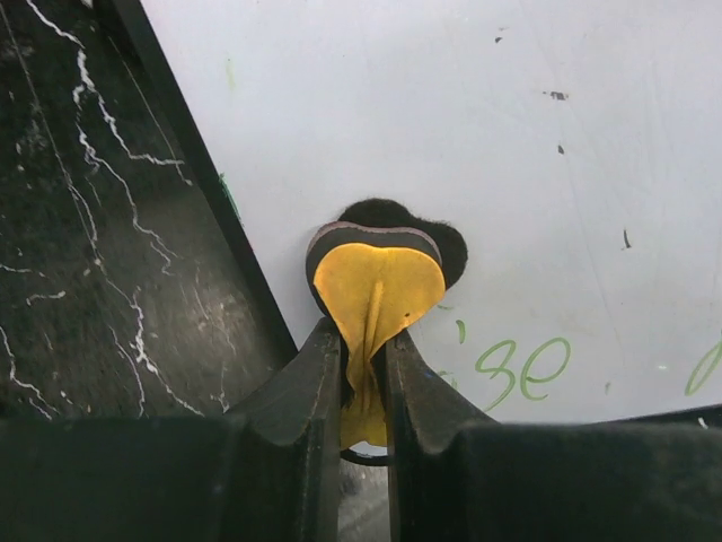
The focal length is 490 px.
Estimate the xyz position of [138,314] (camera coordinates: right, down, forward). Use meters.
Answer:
(-0.087, 0.017, 0.191)

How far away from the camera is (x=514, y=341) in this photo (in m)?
0.151

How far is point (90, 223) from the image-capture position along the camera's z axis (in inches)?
7.66

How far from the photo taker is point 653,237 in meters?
0.133

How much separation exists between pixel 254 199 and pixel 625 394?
0.449 feet

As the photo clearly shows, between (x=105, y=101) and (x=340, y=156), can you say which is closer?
(x=340, y=156)

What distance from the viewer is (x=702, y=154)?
120 millimetres

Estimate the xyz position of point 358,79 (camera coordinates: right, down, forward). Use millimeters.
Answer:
(-1, -44, 112)

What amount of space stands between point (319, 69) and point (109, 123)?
0.438 ft

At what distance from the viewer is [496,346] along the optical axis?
0.151 m

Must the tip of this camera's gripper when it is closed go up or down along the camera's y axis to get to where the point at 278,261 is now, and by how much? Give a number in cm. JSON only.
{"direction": "up", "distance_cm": 2.2}

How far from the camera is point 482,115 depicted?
11.5 centimetres

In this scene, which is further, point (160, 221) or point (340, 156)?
point (160, 221)

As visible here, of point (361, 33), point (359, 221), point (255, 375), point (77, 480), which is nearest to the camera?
point (77, 480)

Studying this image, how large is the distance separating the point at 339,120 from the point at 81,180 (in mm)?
133

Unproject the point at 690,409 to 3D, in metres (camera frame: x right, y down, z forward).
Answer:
(0.114, 0.048, 0.164)

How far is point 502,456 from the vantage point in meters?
0.032

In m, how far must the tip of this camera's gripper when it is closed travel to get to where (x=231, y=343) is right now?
0.070

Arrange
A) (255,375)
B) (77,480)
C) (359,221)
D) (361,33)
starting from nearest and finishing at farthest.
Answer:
(77,480) < (361,33) < (359,221) < (255,375)

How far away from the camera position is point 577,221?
0.129 meters

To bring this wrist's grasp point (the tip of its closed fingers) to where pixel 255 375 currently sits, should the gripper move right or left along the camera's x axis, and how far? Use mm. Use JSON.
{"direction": "left", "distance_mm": 42}

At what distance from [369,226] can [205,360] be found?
0.328 ft

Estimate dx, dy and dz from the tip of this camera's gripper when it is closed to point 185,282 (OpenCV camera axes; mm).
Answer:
(-71, -14, 47)

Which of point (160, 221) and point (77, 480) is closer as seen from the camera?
point (77, 480)

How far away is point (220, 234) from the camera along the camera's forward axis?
204 millimetres

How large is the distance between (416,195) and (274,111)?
0.134ft

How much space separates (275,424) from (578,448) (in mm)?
50
